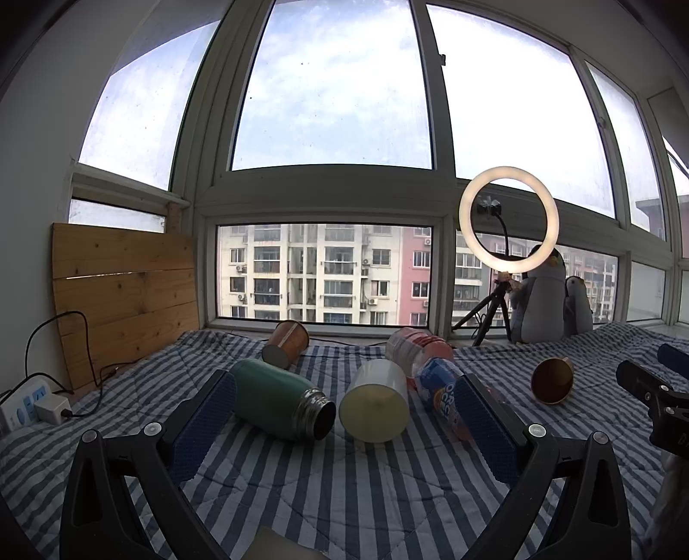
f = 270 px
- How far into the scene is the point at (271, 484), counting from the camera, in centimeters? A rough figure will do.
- 19 centimetres
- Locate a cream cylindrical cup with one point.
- (374, 400)
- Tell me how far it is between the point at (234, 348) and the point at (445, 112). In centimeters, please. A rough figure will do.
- 87 centimetres
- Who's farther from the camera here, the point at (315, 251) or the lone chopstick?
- no lone chopstick in view
